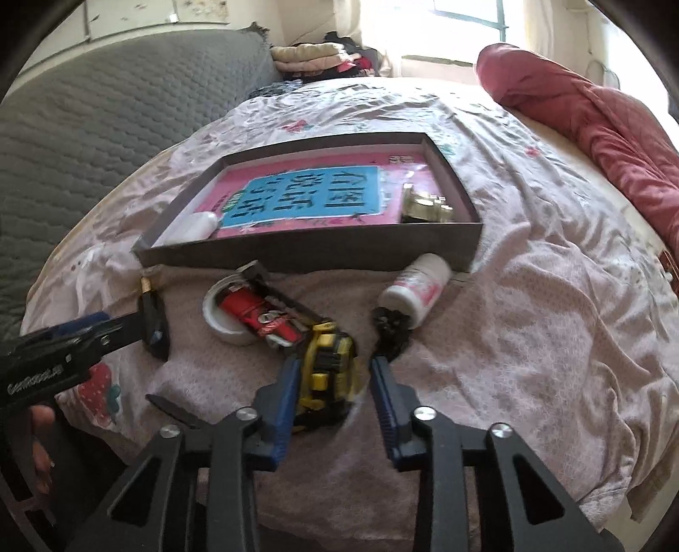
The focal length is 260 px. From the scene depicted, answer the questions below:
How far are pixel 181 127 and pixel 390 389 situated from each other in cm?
108.1

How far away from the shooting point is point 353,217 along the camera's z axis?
0.699 ft

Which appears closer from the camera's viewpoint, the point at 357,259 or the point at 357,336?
the point at 357,336

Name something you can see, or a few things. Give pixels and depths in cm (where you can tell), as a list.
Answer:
- white tape roll (220, 314): 15.8 cm
- white bottle (418, 289): 13.5 cm
- red quilt (602, 119)
- grey headboard (85, 114)
- black strap (276, 293): 15.6 cm
- red battery (250, 310): 15.0 cm

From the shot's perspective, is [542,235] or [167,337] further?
[542,235]

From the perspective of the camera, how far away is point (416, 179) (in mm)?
248

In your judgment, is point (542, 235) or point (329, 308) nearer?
point (329, 308)

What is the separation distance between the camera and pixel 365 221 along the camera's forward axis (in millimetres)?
207

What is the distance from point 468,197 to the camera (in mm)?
166

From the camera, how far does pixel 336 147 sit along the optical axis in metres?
0.314

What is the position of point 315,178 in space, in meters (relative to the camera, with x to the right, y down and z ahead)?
(-0.025, -0.135, 0.275)

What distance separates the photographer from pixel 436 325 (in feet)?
0.473

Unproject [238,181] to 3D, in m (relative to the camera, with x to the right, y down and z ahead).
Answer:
(-0.135, -0.159, 0.314)

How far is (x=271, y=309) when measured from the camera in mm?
150

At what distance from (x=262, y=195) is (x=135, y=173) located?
586 millimetres

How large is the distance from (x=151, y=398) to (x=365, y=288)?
0.539ft

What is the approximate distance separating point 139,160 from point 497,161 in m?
0.919

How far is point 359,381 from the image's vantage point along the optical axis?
0.128 metres
